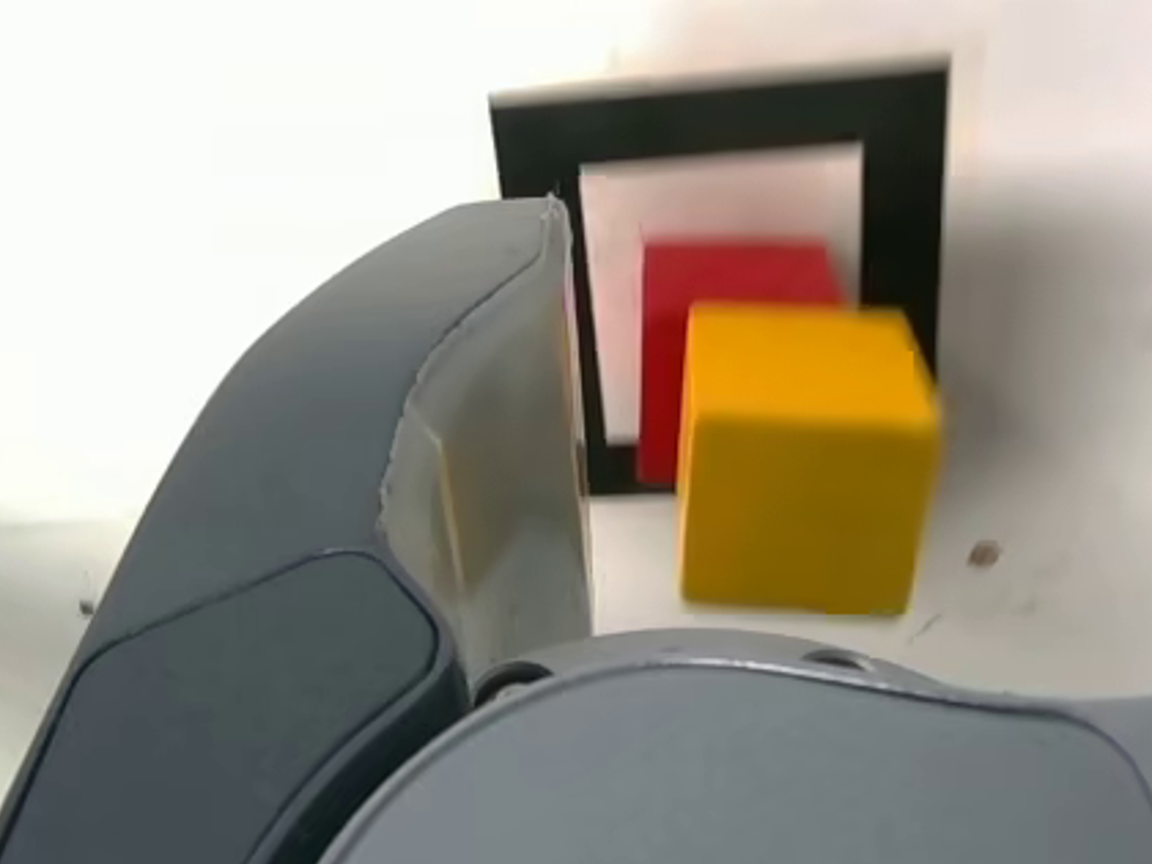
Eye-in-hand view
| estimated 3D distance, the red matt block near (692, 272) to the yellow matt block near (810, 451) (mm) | 63 |
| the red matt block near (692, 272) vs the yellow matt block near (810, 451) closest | yellow matt block |
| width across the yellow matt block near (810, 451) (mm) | 41 |
